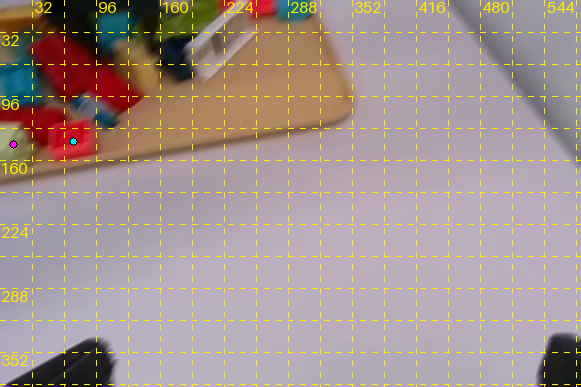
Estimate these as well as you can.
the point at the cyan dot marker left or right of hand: left
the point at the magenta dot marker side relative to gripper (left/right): left
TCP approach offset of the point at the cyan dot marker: 0.304 metres
